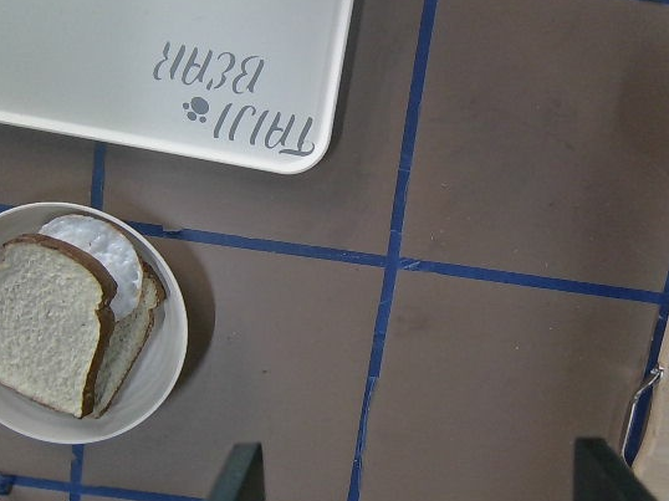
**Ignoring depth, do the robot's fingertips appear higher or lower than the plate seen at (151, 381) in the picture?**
The robot's fingertips are lower in the picture.

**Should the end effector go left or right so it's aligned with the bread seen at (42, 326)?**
For the bread seen at (42, 326), it's left.

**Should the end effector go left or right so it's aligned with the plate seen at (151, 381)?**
For the plate seen at (151, 381), it's left.

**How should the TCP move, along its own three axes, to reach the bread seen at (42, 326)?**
Using the gripper's own axes, the move from the fingertips to the bread seen at (42, 326) is 26.7 cm left, 3.1 cm down and 28.1 cm forward.

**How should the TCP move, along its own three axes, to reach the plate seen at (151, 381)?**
Move 19.7 cm left, 8.5 cm down and 31.1 cm forward.

